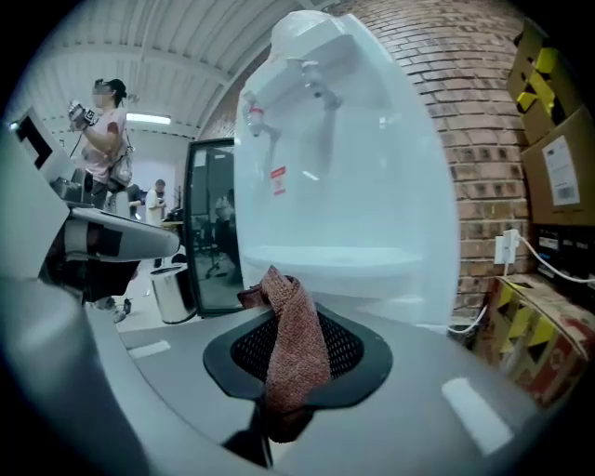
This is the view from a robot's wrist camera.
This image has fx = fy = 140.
Operator: the depth at the reddish-brown woven cloth at (294, 353) in mm? A rough figure will do. Digits only.
Robot: 60
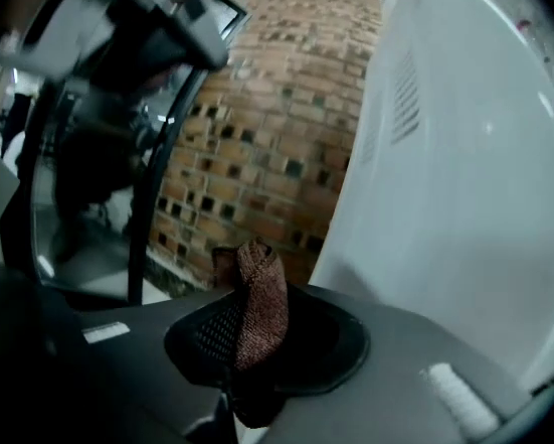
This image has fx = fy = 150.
Operator: the depth at the brown cloth at (258, 307) in mm? A rough figure will do. Digits only.
Robot: 79
